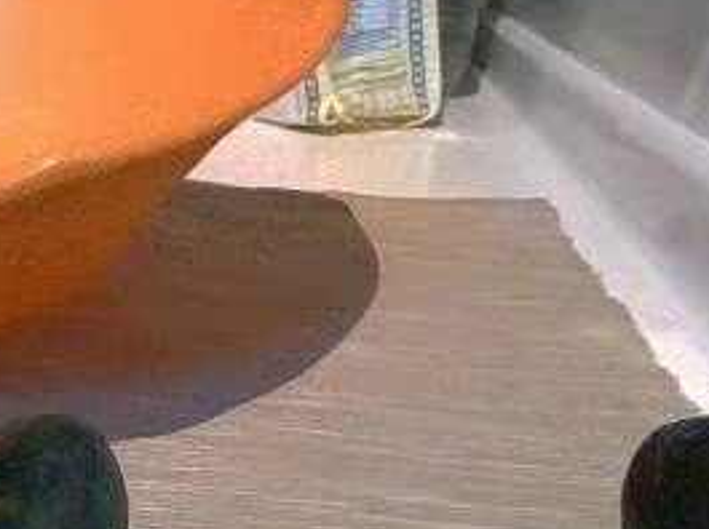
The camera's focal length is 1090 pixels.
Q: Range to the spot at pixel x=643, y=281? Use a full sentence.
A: The estimated depth of the spot at pixel x=643, y=281 from the camera is 272mm.
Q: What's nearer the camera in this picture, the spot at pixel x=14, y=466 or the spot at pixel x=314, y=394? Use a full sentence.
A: In the comparison between the spot at pixel x=14, y=466 and the spot at pixel x=314, y=394, the closer to the camera is the spot at pixel x=14, y=466.
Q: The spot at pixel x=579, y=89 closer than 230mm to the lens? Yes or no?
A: no
